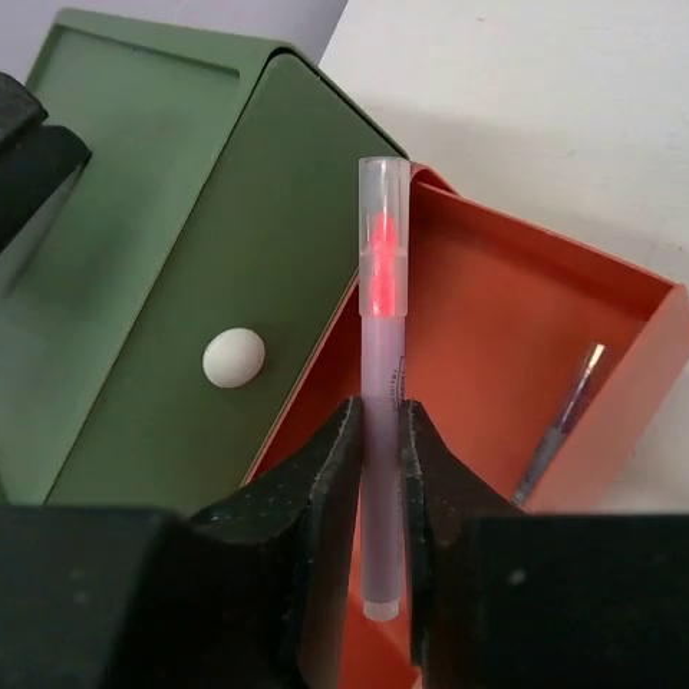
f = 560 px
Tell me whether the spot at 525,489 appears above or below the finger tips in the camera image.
In the camera image, the spot at 525,489 is below the finger tips.
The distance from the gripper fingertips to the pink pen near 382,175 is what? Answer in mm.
61 mm in a straight line.
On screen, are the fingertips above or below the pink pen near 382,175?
In the image, the fingertips are below the pink pen near 382,175.
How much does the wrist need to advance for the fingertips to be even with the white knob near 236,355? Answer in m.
Roughly 0.038 m ahead of the tips.
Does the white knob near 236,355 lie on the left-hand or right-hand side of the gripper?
It's left for the white knob near 236,355.
